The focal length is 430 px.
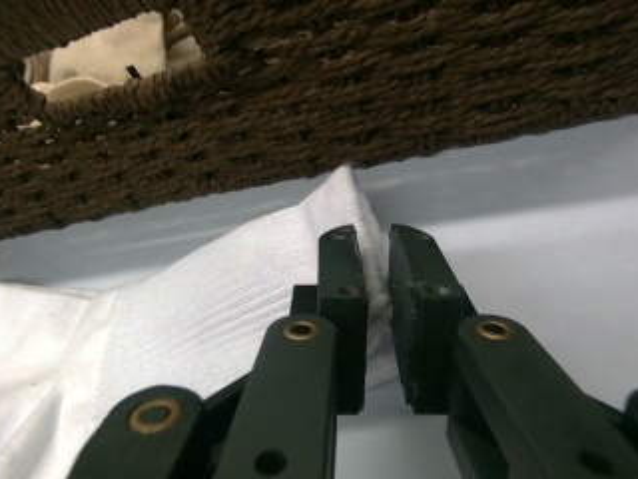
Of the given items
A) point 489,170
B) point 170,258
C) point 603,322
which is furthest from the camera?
point 170,258

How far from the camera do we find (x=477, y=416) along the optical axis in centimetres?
6.6

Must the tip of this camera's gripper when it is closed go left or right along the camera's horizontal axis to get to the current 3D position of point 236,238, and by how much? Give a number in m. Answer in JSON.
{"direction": "left", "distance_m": 0.042}

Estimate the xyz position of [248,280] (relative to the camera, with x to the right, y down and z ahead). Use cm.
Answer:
(-2.2, 1.3, 13.4)

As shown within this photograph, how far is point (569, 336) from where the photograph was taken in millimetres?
109

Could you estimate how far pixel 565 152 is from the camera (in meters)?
0.148

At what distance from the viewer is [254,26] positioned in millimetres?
143

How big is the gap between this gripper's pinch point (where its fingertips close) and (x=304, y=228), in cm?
3.5

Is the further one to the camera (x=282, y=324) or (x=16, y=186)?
(x=16, y=186)

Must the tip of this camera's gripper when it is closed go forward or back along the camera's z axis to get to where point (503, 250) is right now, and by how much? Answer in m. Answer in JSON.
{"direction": "forward", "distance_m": 0.021}

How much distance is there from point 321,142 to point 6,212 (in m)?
0.187

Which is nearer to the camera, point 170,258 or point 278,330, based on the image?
point 278,330

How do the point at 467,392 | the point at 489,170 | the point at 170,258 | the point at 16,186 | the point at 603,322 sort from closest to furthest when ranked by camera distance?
the point at 467,392
the point at 603,322
the point at 489,170
the point at 170,258
the point at 16,186

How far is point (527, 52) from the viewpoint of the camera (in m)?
0.139

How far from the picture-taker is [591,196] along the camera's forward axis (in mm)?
134

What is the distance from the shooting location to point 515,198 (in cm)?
14.4

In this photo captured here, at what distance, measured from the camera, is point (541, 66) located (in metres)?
0.141

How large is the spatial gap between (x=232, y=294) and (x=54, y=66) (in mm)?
226

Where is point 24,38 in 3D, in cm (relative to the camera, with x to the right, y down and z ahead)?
(-10.1, -6.9, 15.3)

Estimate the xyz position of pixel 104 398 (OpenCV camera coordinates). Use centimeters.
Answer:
(-6.8, 5.0, 13.9)

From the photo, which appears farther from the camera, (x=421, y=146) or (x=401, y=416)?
(x=421, y=146)

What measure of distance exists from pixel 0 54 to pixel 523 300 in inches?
7.67

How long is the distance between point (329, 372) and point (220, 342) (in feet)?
0.237

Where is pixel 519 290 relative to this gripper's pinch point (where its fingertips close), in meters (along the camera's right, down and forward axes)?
(0.044, 0.006, 0.011)

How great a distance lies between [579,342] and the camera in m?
0.107

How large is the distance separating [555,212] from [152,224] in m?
0.178
